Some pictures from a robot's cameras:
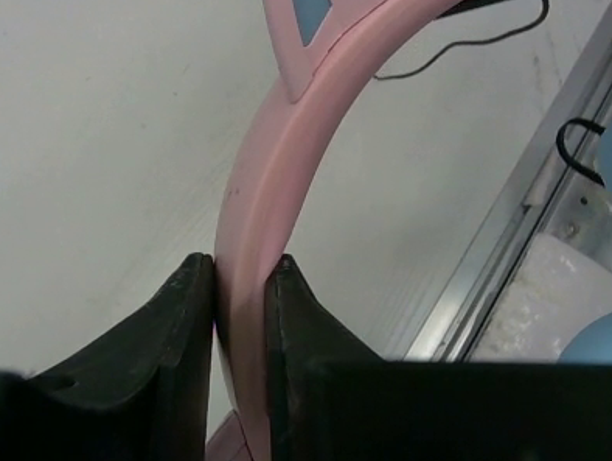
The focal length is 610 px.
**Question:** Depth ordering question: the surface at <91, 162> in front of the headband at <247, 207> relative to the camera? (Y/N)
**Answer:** N

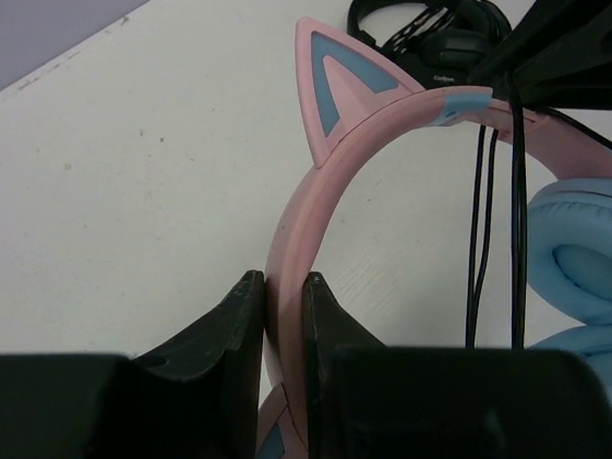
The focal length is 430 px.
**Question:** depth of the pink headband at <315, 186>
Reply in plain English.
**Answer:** Approximately 0.134m.

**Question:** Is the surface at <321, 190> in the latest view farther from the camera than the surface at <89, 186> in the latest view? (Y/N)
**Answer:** N

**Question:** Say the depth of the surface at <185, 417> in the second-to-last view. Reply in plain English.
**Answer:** That's 0.090m.

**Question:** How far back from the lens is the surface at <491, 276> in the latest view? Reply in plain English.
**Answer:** The depth is 0.420m.

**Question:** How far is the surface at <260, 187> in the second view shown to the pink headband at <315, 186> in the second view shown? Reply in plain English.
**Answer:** Approximately 0.334m.

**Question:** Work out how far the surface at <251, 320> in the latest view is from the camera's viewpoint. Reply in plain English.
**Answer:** Maybe 0.103m.

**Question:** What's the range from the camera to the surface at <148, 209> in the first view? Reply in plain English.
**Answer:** 0.460m.

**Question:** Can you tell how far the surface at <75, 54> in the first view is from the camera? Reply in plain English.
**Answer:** Around 0.489m.

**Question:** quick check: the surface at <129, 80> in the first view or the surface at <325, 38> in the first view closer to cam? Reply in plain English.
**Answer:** I'd say the surface at <325, 38> in the first view.

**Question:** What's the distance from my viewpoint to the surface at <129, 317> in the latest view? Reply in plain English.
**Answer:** It's about 0.402m away.

